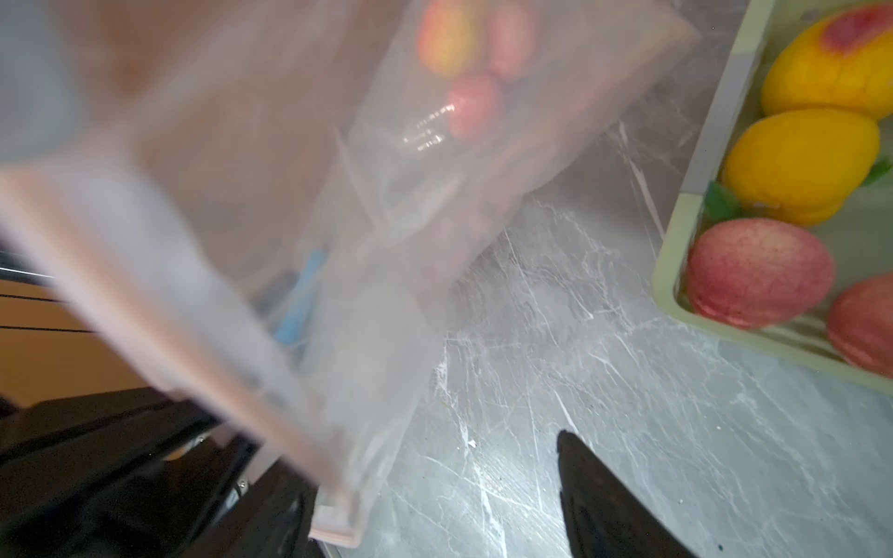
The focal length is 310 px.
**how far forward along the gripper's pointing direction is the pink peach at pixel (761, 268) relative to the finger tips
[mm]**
Approximately 89 mm

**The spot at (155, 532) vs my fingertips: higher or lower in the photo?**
Lower

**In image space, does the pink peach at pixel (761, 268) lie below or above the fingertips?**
Above

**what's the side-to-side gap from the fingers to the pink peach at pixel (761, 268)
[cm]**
17.2 cm right

